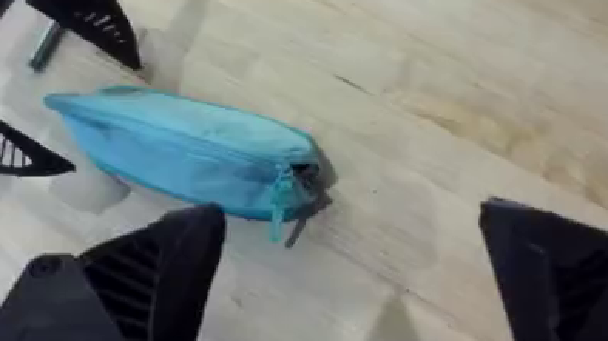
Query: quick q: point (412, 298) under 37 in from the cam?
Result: Yes
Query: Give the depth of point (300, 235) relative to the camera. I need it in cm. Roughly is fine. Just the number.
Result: 47
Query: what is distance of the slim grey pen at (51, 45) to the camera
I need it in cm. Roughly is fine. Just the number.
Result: 60
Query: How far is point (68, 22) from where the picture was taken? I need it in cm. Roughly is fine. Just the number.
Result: 46
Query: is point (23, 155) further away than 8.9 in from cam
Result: Yes
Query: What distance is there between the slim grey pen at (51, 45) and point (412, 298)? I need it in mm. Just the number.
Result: 441
